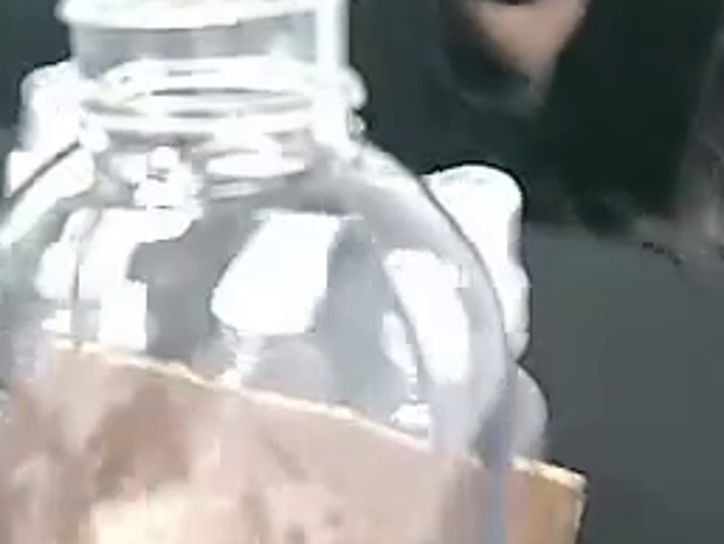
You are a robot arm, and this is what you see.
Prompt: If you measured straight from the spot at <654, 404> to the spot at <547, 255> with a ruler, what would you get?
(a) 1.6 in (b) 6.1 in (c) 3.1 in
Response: c

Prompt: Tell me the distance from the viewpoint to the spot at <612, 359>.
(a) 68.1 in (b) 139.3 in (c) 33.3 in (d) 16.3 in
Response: d

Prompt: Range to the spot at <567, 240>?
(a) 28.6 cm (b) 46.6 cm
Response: b

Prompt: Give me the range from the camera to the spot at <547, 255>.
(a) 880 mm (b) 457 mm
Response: b

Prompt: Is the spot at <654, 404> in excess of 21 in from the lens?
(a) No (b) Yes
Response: a

